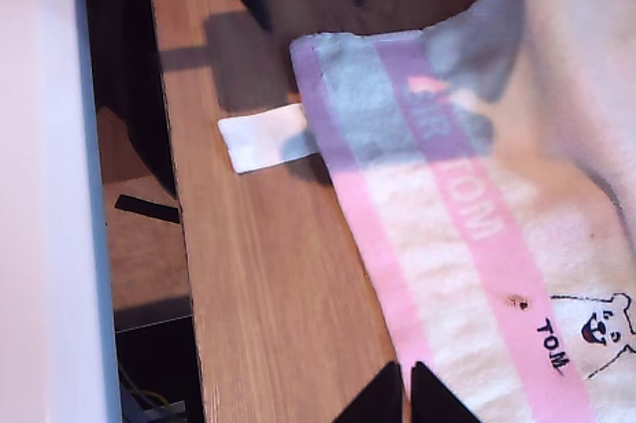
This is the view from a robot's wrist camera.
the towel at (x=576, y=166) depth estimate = 0.267 meters
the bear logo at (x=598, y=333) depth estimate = 0.244 meters
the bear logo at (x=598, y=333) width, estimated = 0.030 meters
